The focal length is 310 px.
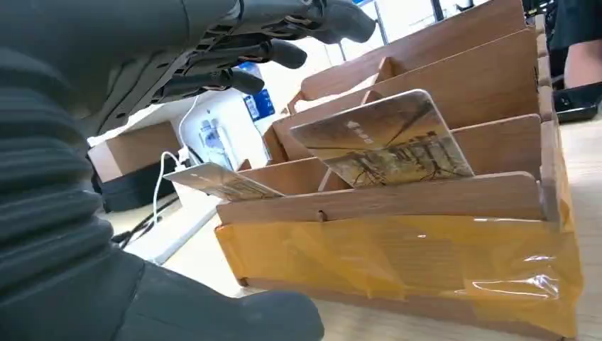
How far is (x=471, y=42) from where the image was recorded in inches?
9.61

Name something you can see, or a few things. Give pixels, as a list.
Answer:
- card (387, 138)

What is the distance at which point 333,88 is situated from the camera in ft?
1.08
